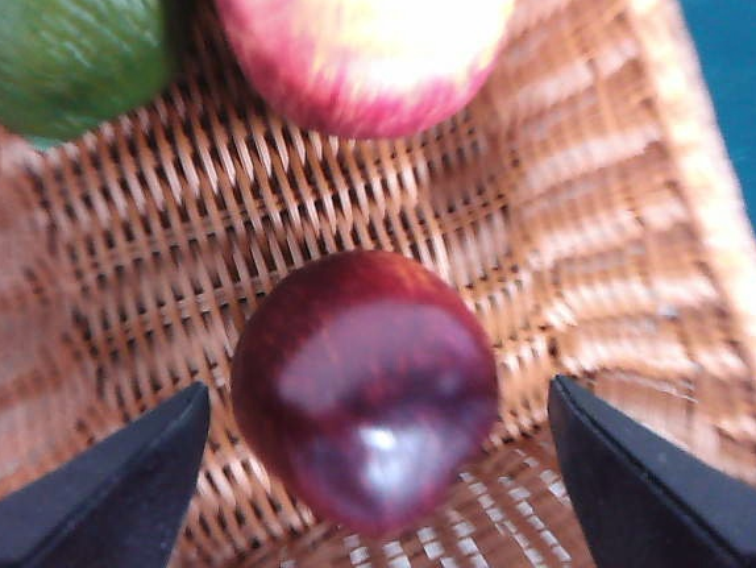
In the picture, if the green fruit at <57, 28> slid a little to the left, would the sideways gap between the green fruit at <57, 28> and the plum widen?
yes
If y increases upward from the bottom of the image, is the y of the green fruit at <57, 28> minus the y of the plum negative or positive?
positive
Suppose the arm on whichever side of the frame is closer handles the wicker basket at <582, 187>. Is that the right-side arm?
yes
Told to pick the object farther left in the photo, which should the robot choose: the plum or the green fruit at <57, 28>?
the green fruit
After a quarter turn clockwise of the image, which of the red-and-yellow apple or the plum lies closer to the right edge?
the red-and-yellow apple
